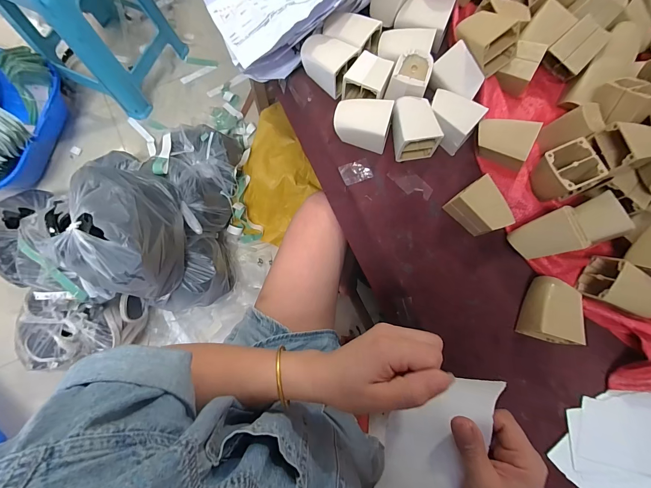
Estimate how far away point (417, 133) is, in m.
0.43
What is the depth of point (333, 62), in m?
0.46
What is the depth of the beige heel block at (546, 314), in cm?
41.4
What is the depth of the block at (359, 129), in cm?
46.6
